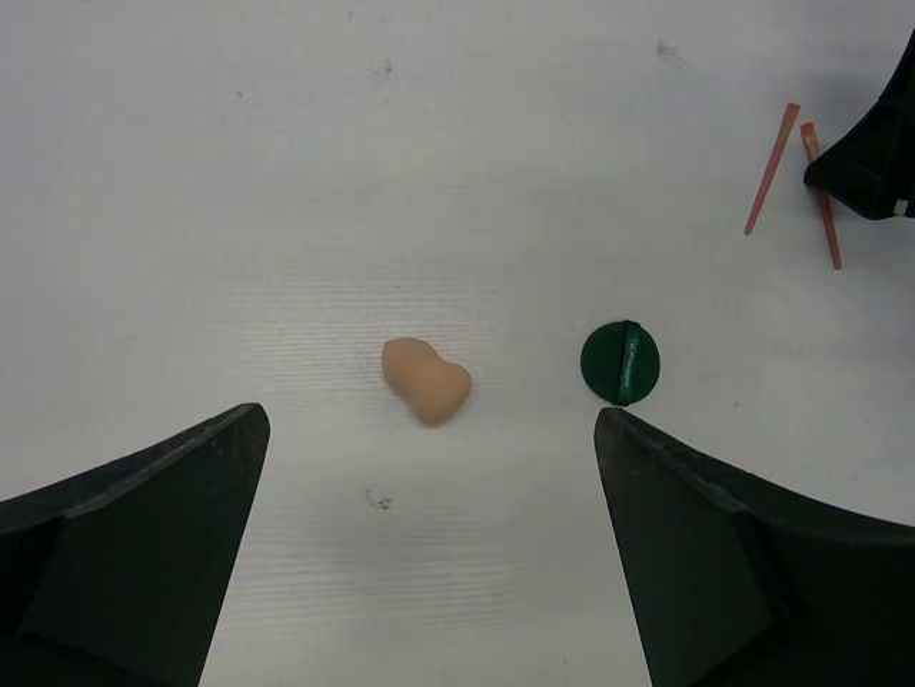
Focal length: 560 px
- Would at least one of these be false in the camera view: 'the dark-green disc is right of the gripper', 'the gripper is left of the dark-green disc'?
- No
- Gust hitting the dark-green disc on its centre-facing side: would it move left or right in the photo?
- Right
